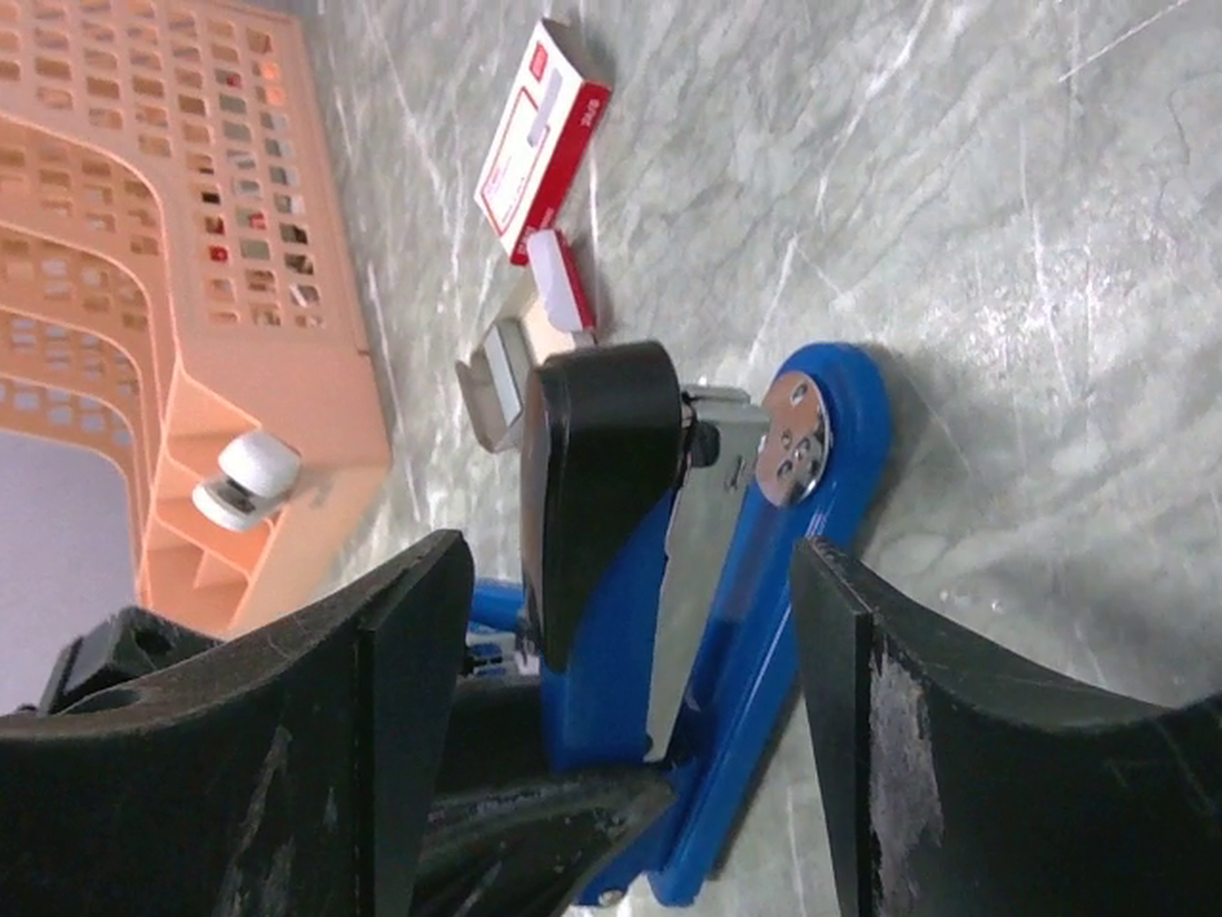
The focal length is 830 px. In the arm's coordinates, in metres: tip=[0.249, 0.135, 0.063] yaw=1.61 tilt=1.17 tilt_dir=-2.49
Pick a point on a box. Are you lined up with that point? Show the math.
Box: at (554, 109)
Where the gripper would land if lowered straight down: (711, 550)
Gap right in the image ≈ -0.102 m
Gap up in the image ≈ 0.122 m
Image right, in the arm's axes = (cos(yaw), sin(yaw)) = (cos(1.61), sin(1.61)) = (-0.039, 0.999)
Image up, in the arm's axes = (-sin(yaw), cos(yaw)) = (-0.999, -0.039)
Move = gap right × image right + gap up × image up = -0.102 × (-0.039, 0.999) + 0.122 × (-0.999, -0.039) = (-0.118, -0.107) m
Target = tip + move = (0.249, 0.135) + (-0.118, -0.107) = (0.131, 0.028) m
Distance to move = √((-0.118)² + (-0.107)²) = 0.159 m
Lined up (within 0.02 m)? 0.159 ≥ 0.02, so no
